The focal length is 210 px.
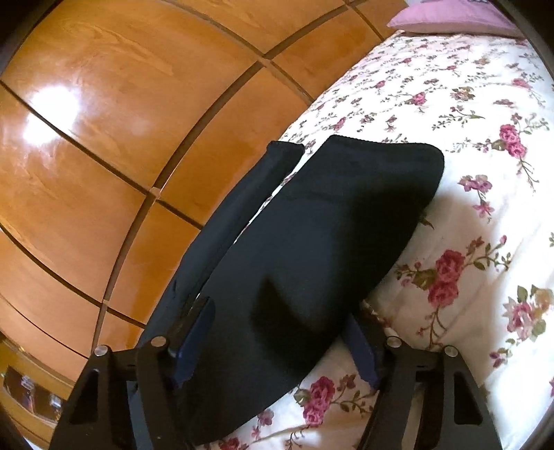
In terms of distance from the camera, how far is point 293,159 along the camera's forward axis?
0.26 m

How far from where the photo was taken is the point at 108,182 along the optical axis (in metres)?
0.34

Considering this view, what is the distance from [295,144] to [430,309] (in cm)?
24.9

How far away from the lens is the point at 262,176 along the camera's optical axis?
277 mm

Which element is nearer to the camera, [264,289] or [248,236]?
[264,289]

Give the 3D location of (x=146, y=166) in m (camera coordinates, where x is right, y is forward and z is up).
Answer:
(-0.268, 0.364, 0.154)

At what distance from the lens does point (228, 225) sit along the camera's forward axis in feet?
0.92

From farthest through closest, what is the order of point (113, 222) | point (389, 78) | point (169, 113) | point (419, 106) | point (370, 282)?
point (113, 222), point (169, 113), point (389, 78), point (419, 106), point (370, 282)

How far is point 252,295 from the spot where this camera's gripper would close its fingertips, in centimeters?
4.4

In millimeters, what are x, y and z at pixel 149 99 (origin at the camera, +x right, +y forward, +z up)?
(-256, 302, 286)

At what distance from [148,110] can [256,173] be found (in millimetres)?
280

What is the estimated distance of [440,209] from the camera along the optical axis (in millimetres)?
91

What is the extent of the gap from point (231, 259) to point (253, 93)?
1.179 ft

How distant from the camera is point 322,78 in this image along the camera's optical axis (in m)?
0.39

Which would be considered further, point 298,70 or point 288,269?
point 298,70

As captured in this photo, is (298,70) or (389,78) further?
(298,70)

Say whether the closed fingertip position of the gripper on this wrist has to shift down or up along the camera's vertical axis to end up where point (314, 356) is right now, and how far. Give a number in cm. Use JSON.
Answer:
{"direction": "down", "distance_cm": 2.7}

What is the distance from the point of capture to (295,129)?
33.5 cm

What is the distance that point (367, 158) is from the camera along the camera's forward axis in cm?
14.3

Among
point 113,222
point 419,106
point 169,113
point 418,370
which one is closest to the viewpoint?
point 418,370

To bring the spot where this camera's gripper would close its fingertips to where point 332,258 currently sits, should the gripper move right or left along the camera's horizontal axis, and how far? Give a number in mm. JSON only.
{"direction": "right", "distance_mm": 34}

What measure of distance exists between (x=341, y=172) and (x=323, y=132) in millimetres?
124

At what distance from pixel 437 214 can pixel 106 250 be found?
0.59 meters

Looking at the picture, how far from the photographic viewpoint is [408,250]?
9.8cm

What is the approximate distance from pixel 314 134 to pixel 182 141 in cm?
27.1

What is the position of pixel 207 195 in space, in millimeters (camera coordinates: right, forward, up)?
(-147, 434, 98)

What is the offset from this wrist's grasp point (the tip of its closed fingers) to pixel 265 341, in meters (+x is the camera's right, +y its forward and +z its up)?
(-0.008, 0.003, -0.032)
